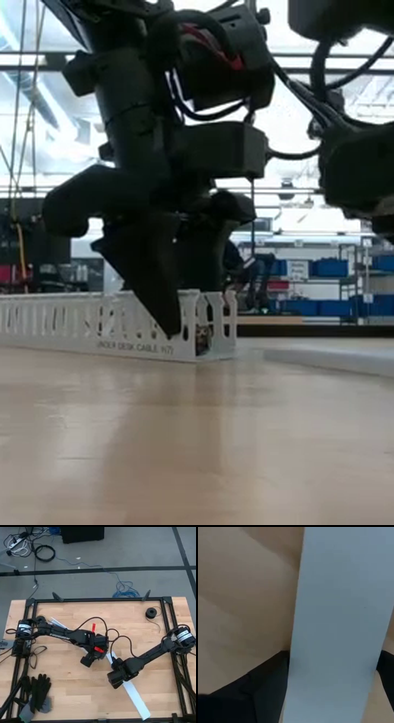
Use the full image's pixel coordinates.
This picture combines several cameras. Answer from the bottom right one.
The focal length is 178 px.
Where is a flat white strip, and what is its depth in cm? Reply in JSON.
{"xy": [349, 608], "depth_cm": 9.0}
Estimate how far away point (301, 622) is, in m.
0.092
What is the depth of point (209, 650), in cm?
10.9
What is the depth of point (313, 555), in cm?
8.3
